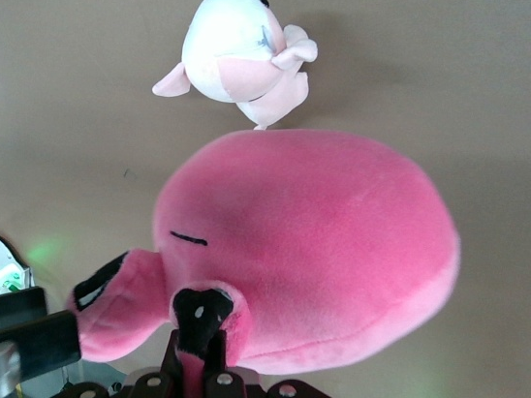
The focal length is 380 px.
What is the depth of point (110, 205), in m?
0.709
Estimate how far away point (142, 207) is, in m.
0.678
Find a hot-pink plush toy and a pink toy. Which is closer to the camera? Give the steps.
Hot-pink plush toy: at (308, 243), depth ≈ 19.1 cm
Pink toy: at (241, 61), depth ≈ 34.4 cm
Compare the depths: 19.1 < 34.4
Answer: hot-pink plush toy
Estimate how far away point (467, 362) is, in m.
0.532
